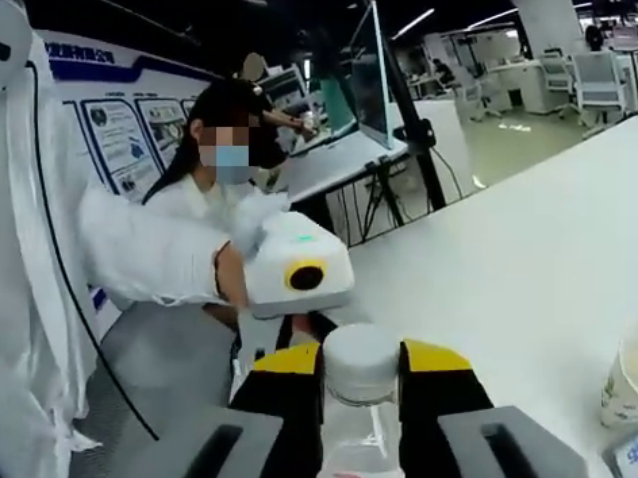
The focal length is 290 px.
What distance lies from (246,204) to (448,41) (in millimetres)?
5910

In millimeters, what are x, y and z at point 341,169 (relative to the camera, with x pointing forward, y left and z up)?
(469, -37, 117)

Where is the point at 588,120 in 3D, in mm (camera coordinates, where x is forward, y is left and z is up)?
(1868, -2944, 1261)

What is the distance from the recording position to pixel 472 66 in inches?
162.94

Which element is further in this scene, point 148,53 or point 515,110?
point 515,110

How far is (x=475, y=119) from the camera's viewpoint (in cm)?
381.9

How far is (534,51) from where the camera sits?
323.7cm

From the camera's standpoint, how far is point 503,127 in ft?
9.80

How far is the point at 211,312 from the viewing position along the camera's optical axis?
441 millimetres

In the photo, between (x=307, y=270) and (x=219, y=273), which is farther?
(x=219, y=273)

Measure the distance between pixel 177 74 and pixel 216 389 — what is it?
411.4cm

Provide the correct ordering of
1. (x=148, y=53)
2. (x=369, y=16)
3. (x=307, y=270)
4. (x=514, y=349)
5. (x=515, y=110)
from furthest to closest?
(x=515, y=110), (x=148, y=53), (x=369, y=16), (x=514, y=349), (x=307, y=270)

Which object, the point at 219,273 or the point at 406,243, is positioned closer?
the point at 219,273

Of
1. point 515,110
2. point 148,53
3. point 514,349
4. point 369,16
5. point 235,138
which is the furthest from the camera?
point 515,110

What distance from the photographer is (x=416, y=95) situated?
4.65 metres

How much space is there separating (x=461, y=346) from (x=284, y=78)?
5.13 m

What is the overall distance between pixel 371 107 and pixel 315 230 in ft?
1.33

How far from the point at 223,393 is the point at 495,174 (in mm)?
2487

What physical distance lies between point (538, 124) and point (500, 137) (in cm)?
62.0

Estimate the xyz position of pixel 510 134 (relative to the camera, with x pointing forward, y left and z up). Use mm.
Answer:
(2692, -2274, 1238)

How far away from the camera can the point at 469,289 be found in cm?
31.2

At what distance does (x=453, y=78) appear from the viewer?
4283mm

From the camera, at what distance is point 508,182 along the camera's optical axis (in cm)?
46.6
